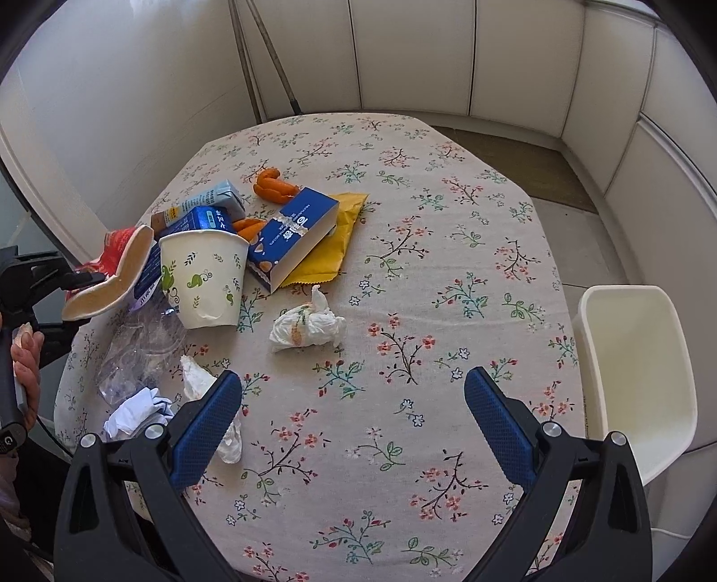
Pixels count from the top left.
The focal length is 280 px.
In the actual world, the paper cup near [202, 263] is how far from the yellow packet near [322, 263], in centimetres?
10.5 cm

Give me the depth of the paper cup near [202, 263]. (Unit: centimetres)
20.3 cm

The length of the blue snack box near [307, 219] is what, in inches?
4.0 in

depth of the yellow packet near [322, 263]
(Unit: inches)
9.7 in

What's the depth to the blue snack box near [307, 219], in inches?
9.8 in

